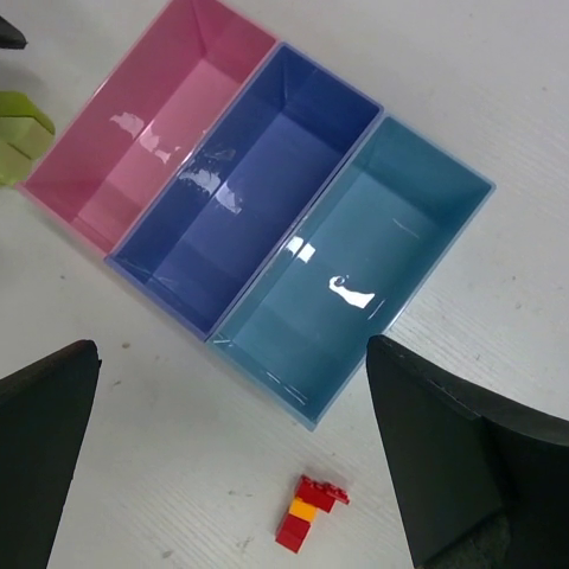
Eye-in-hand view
Q1. Comparing the pink bin near column 196, row 56 with the orange-yellow brick near column 301, row 510, which one lies farther from the fingertips of the gripper?
1: the pink bin
2: the orange-yellow brick
A1. 1

Q2. Can you tell me which way the gripper should slide sideways to avoid the medium-blue bin near column 196, row 249?
1: right
2: left
A2. 1

Q3. On the screen, which way vertically is the orange-yellow brick near column 301, row 510 from the medium-blue bin near column 196, row 249? Up or down?
1: down
2: up
A3. 1

Q4. Would the fingertips undershoot the level of the medium-blue bin near column 196, row 249 were the gripper moved 80 millimetres forward along its axis?
1: No
2: Yes
A4. 2

